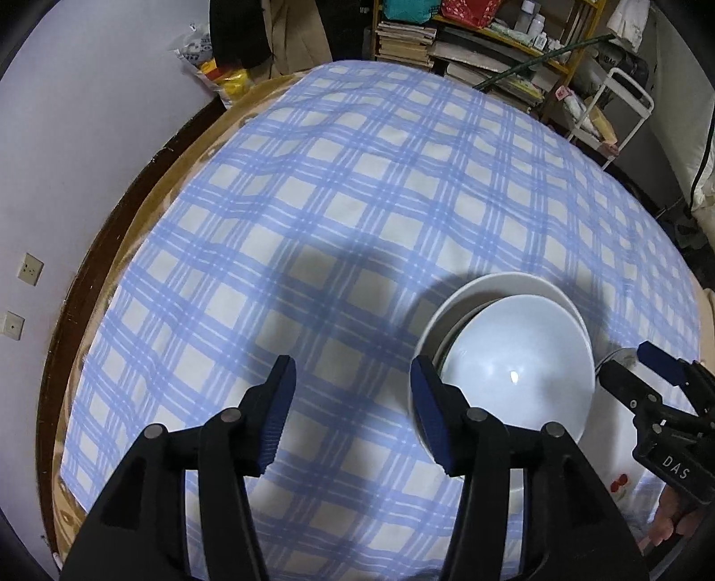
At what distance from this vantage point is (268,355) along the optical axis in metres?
0.19

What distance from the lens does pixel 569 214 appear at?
0.23 meters

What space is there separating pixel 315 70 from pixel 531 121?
1.159ft

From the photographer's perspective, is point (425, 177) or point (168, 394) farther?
point (425, 177)

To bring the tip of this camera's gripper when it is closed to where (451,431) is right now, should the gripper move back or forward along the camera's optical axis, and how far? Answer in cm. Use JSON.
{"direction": "back", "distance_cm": 5.9}

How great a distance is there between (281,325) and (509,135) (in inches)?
13.96

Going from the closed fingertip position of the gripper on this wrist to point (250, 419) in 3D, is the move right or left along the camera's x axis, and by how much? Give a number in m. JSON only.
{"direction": "left", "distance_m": 0.030}

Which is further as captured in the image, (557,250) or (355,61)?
(355,61)

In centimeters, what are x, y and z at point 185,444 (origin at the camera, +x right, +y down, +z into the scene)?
(-4.9, 4.5, 6.1)

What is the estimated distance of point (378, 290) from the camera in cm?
20.3

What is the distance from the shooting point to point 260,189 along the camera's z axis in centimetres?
23.9

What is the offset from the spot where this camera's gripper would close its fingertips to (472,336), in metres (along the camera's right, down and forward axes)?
(0.067, -0.009, 0.014)

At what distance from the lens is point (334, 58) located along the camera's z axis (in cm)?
72.7

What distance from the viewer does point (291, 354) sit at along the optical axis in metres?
0.19

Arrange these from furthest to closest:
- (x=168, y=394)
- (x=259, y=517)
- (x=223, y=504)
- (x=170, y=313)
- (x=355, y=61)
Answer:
1. (x=355, y=61)
2. (x=170, y=313)
3. (x=168, y=394)
4. (x=259, y=517)
5. (x=223, y=504)

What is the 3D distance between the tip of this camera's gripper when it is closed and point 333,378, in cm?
6.1

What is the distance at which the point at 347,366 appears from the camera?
187 millimetres

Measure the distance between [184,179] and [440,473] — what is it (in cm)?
39.3

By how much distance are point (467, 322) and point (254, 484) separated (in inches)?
7.24

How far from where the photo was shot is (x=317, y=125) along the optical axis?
26.9 cm

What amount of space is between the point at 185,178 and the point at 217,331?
0.21 meters

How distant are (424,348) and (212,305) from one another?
0.534 ft

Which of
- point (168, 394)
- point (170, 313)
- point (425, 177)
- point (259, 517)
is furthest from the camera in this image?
point (425, 177)

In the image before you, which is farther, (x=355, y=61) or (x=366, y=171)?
(x=355, y=61)

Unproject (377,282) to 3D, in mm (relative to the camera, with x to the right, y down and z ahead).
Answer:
(18, -6, 205)

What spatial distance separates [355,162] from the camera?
0.799 feet

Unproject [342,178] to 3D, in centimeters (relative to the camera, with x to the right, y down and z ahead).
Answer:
(-1.0, -10.2, 23.7)
